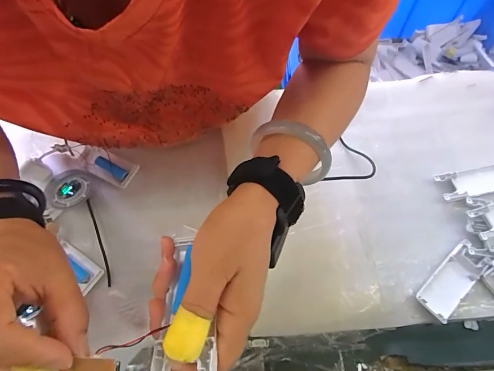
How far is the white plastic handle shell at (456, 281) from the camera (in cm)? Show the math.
Endpoints: (482, 250), (434, 316)
Physical size: about 9.9 cm
Size in pixels = sqrt((482 - 434)^2 + (316 - 250)^2) = 82 px
Focal length: about 320 px
Distance from the camera = focal length * physical size / size in pixels = 320 * 9.9 / 82 = 38.6 cm
